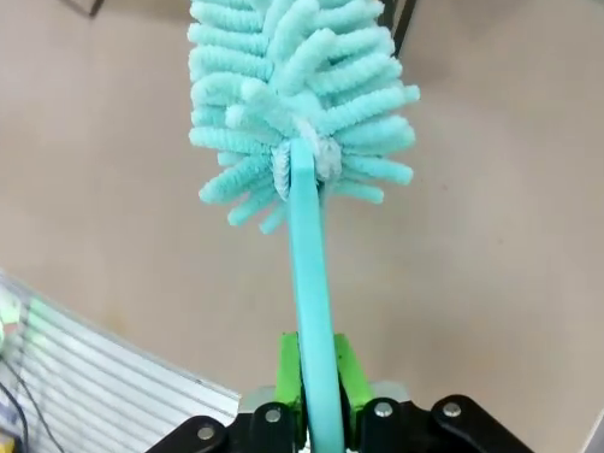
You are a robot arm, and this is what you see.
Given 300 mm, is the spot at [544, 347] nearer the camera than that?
no
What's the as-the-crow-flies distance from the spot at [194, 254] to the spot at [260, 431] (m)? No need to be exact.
0.39
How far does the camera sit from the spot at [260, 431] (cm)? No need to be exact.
9
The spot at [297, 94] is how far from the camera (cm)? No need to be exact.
13
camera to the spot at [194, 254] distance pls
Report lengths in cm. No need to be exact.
47
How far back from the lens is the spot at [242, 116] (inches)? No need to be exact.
5
